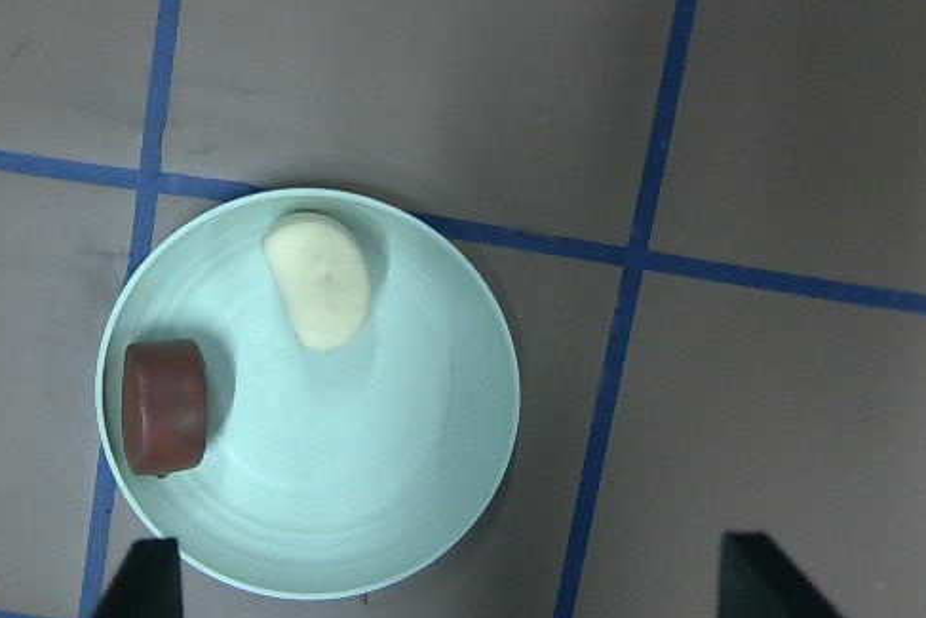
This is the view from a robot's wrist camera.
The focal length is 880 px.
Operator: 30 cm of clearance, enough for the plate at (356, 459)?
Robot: Yes.
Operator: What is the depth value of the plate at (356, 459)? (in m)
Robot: 0.441 m.
